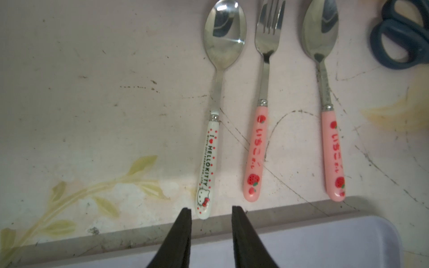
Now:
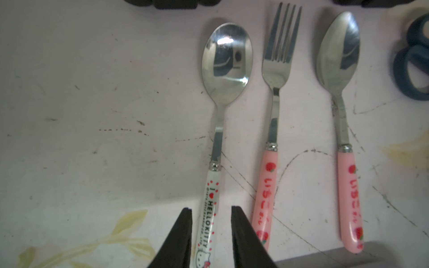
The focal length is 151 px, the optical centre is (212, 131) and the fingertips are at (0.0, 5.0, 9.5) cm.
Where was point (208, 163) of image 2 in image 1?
[208, 117]
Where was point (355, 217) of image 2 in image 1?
[337, 167]
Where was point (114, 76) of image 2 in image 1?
[133, 43]
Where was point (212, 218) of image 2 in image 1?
[211, 160]
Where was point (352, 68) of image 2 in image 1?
[332, 34]
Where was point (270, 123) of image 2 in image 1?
[261, 85]
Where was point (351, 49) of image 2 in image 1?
[330, 16]
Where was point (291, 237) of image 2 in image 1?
[281, 187]
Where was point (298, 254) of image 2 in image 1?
[287, 203]
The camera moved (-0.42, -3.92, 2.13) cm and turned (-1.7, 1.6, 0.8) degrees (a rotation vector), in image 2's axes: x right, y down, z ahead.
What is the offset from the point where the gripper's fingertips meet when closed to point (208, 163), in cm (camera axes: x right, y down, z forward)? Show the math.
Match in image 1: (208, 117)
Lens distortion: small
Without the rotation = (208, 117) rotated by (1.7, -1.6, -0.8) degrees = (204, 113)
Shift in y = 113 − 163 = -50 px
Pixels from centre = 113 − 131 = -18 px
Depth = (focal length × move down − pixels from centre × move ahead) / shift = (151 × (-3.92) − (-18) × 2.13) / (-50) = (-591.92 − (-38.34)) / (-50) = -553.58 / (-50) = 11.1 cm
Right of the camera ≈ -0.3 cm
Down from the camera ≈ 2.2 cm
From the fingertips = (right, down, depth) − fingertips = (-0.3, 2.2, 11.1) − (0.0, 5.0, 9.5) = (-0.3, -2.8, 1.6) cm
Between the fingers? no
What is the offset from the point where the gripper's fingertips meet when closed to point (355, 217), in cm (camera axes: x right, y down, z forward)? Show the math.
Match in image 1: (337, 167)
Lens distortion: small
Without the rotation = (337, 167) rotated by (1.7, -1.6, -0.8) degrees = (330, 160)
Shift in y = 160 − 217 = -57 px
Pixels from centre = 160 − 131 = 29 px
Depth = (focal length × move down − pixels from centre × move ahead) / shift = (151 × (-3.92) − 29 × 2.13) / (-57) = (-591.92 − 61.77) / (-57) = -653.69 / (-57) = 11.5 cm
Right of the camera ≈ 11.0 cm
Down from the camera ≈ 6.2 cm
From the fingertips = (right, down, depth) − fingertips = (11.0, 6.2, 11.5) − (0.0, 5.0, 9.5) = (11.0, 1.2, 2.0) cm
Between the fingers? no
